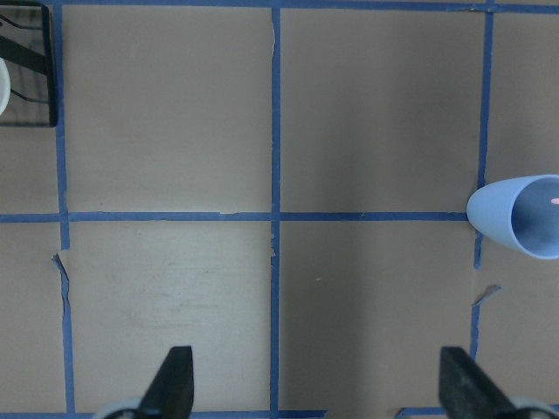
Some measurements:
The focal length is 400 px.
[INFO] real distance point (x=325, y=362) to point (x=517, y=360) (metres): 0.237
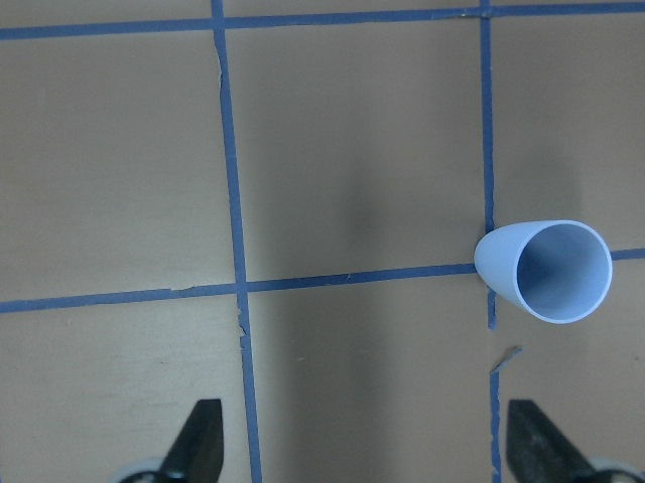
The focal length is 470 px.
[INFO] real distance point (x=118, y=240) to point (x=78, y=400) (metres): 0.155
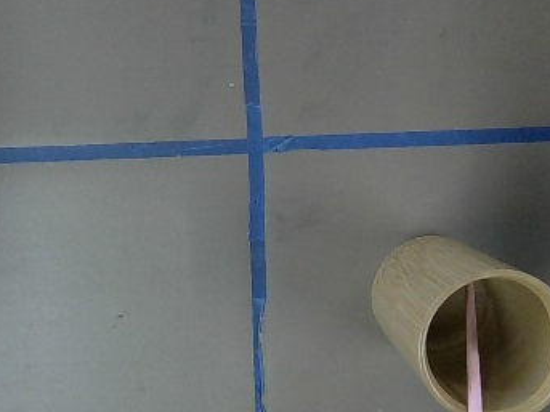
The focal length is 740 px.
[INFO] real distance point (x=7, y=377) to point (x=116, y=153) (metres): 0.168
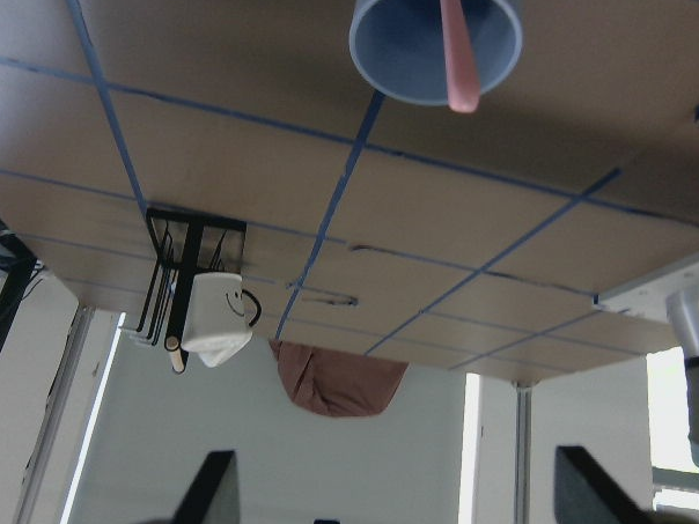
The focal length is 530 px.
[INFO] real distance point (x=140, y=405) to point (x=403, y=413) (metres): 1.109
